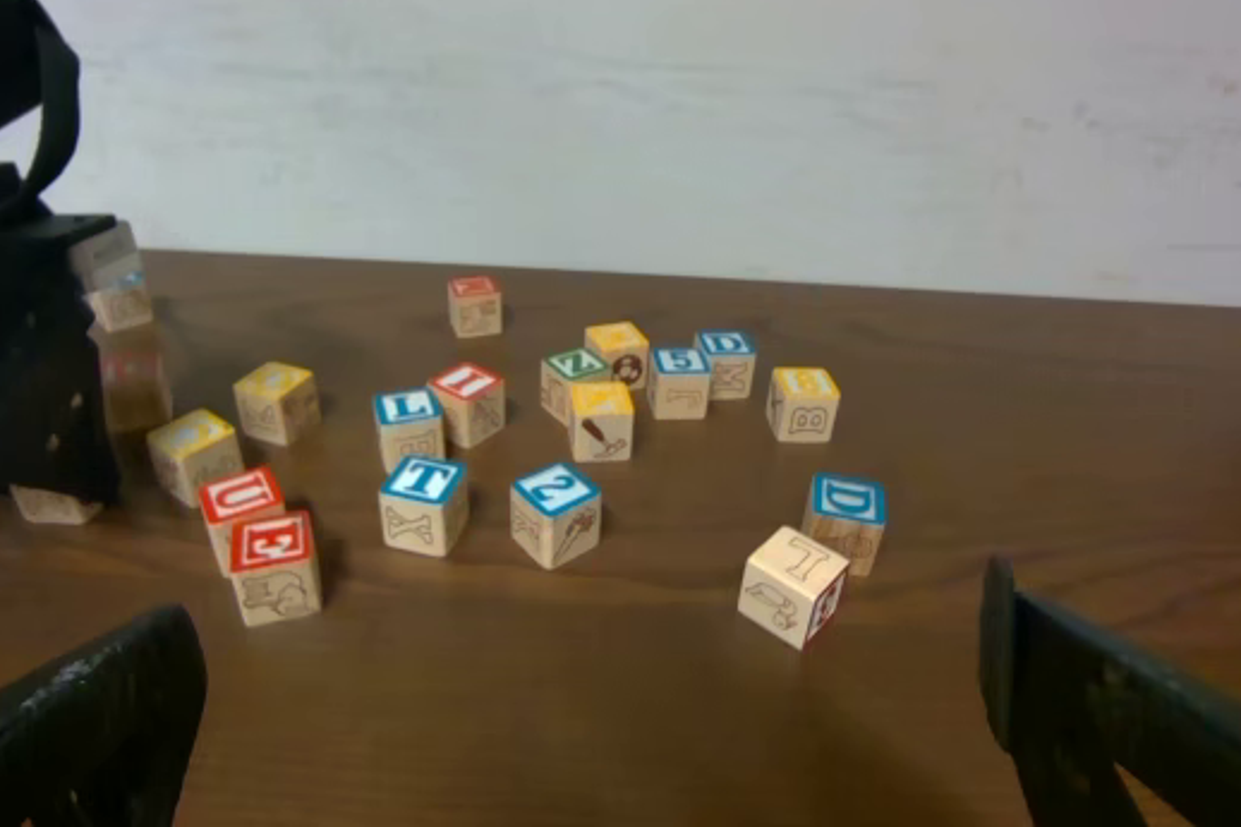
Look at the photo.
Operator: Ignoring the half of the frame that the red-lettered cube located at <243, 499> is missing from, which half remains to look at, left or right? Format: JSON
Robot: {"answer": "left"}
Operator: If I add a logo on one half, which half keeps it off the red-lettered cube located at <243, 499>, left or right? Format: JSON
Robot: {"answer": "right"}
